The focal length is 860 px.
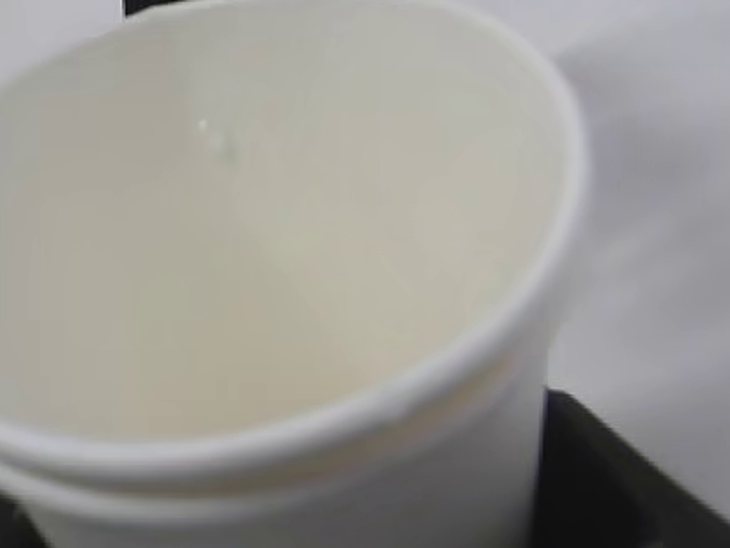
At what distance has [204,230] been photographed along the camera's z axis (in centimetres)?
13.0

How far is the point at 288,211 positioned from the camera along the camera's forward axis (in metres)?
0.131

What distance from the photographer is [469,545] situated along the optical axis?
91mm

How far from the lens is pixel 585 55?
0.384 meters

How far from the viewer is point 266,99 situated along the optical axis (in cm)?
12.2

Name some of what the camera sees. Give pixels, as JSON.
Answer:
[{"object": "cup", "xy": [271, 345]}]

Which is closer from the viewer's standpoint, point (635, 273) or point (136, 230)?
point (136, 230)

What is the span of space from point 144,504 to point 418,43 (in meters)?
0.066

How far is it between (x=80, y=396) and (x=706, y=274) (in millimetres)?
197

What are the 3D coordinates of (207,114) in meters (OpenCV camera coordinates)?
(-0.023, -0.023, 0.123)

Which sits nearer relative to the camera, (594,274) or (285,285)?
(285,285)

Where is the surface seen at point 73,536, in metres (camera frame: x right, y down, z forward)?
(-0.026, 0.023, 0.077)

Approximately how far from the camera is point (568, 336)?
0.244 meters

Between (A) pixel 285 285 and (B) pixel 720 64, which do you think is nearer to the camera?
(A) pixel 285 285

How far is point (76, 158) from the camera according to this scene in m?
0.114

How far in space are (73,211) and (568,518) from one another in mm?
73

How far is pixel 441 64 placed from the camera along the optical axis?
10.8 cm
